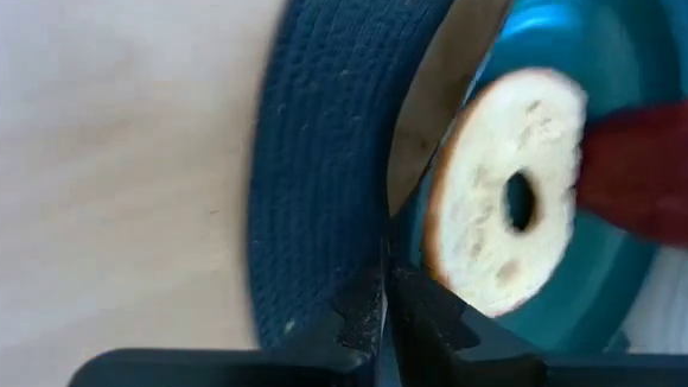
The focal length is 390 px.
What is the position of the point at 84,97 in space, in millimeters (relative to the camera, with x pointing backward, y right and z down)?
(-101, -68, -25)

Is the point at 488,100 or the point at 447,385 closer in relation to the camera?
the point at 447,385

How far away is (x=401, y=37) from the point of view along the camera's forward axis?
0.139 metres

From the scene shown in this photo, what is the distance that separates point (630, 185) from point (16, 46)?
217 millimetres

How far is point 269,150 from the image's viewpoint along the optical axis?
126 mm

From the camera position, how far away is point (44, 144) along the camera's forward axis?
0.323 feet

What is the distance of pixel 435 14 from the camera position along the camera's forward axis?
5.62 inches

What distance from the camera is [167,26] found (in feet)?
0.357

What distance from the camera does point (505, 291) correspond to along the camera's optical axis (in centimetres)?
16.3

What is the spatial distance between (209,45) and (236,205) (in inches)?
1.98

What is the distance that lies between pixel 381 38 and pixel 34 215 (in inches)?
4.64

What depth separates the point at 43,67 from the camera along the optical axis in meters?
0.095

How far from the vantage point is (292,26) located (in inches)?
4.89

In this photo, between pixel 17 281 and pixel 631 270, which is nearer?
pixel 17 281

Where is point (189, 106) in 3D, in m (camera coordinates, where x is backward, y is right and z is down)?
(-0.116, -0.046, -0.026)

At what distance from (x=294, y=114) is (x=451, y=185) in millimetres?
59

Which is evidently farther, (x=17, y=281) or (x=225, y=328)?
(x=225, y=328)

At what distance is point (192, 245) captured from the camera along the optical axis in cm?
12.4

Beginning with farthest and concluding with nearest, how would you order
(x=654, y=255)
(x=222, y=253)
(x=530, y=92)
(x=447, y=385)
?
(x=654, y=255) > (x=530, y=92) > (x=222, y=253) > (x=447, y=385)

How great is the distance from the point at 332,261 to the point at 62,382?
0.291 feet

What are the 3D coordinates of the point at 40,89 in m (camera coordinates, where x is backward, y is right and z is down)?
(-0.096, -0.076, -0.026)

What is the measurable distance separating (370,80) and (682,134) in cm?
13.1

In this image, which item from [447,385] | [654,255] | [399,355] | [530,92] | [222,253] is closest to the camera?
[447,385]
